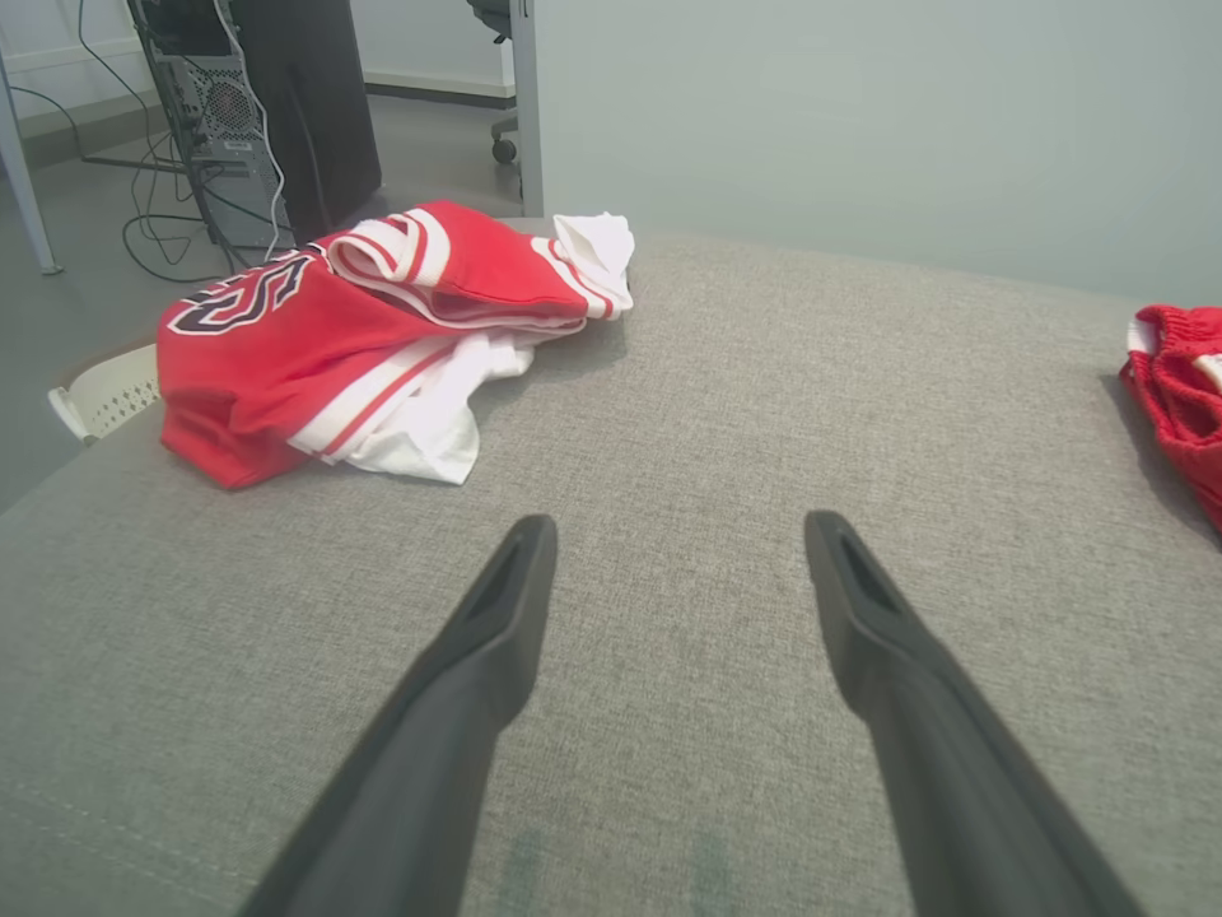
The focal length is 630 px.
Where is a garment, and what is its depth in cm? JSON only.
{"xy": [331, 352], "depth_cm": 23.6}
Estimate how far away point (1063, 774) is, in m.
0.172
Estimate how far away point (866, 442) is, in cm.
26.3
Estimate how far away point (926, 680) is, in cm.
7.3
